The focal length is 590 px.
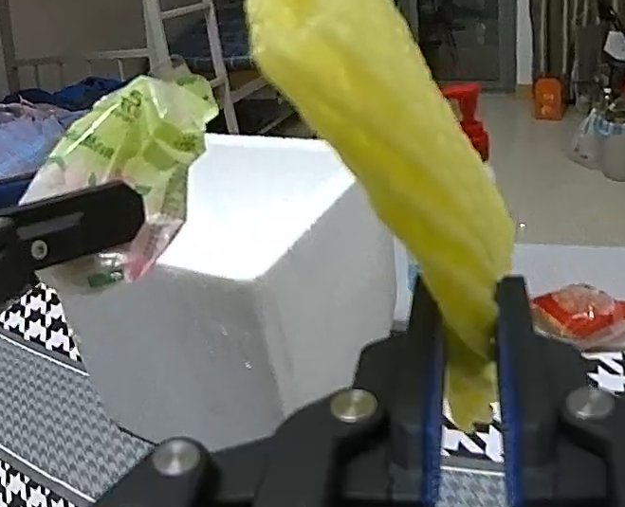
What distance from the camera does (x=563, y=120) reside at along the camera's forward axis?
3107mm

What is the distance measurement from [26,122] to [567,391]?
1665 millimetres

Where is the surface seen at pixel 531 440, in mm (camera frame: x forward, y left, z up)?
(74, -28, -27)

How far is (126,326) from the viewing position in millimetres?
323

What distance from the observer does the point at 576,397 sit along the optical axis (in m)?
0.08

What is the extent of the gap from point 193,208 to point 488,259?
372 mm

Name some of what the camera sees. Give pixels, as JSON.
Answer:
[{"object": "yellow foam net", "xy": [371, 114]}]

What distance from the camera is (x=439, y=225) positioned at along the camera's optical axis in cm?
8.7

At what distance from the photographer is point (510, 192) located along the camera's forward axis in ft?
7.78

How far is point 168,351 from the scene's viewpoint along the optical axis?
315mm

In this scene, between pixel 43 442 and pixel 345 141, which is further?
pixel 43 442

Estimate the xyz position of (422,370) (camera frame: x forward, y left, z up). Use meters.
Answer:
(0.092, -0.017, -0.019)

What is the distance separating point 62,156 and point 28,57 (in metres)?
2.86

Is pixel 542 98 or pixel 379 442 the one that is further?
pixel 542 98

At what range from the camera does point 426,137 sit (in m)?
0.08

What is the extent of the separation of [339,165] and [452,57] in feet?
12.46

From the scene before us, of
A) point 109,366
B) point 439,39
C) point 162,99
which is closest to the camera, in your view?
point 162,99

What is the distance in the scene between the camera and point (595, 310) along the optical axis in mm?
404
